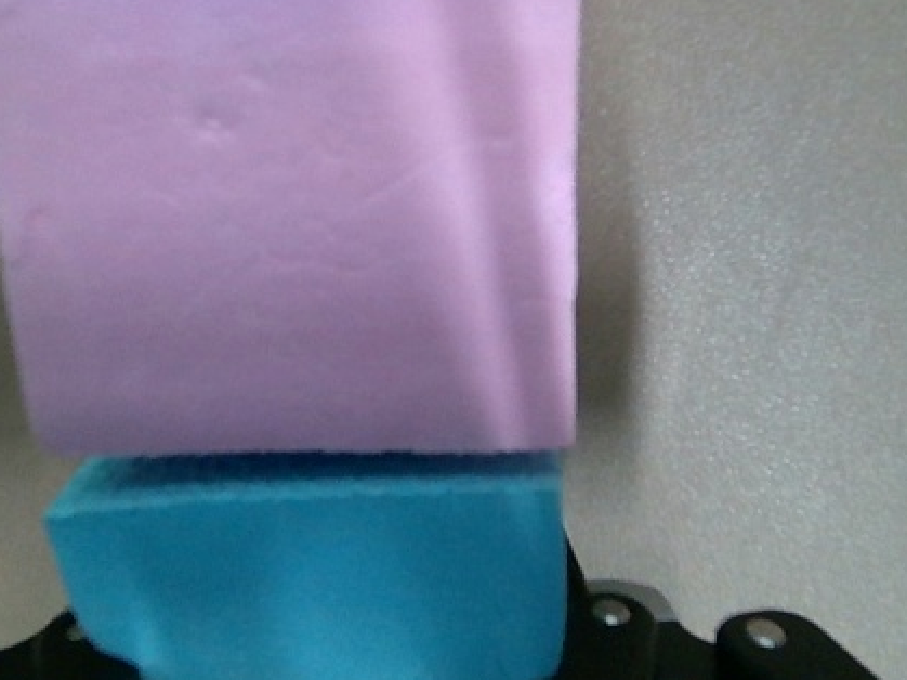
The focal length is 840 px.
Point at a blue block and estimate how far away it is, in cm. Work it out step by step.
Pixel: (291, 596)
Edge pixels: (70, 598), (563, 598)
Apparent size = 563 - 70 = 493 px
True size ≈ 5.6 cm
Depth = focal length * true size / apparent size = 840 * 5.6 / 493 = 9.5 cm
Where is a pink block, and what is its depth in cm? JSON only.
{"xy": [271, 70], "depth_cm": 8.0}
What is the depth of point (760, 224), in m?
0.140
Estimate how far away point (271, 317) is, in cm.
8.6
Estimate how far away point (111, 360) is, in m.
0.088
